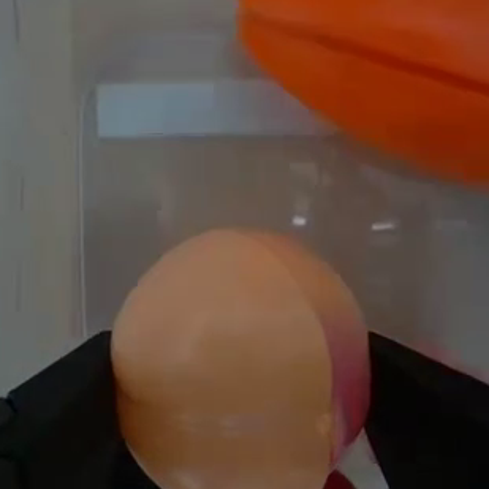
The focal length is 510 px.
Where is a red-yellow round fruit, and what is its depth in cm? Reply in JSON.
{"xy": [236, 380], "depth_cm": 8.1}
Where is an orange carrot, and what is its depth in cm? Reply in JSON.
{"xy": [458, 78], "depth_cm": 8.2}
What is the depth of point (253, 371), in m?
0.08
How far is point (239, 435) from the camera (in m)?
0.08
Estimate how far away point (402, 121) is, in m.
0.09
